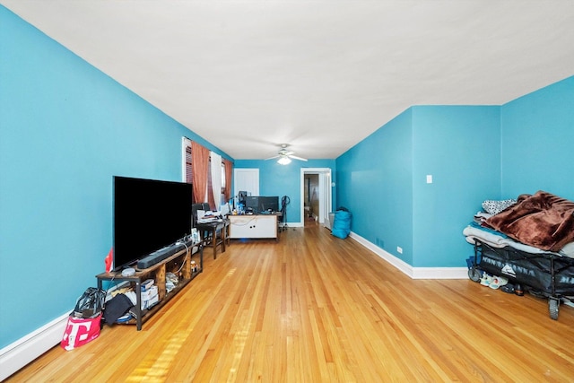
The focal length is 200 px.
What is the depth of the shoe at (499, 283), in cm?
256.1
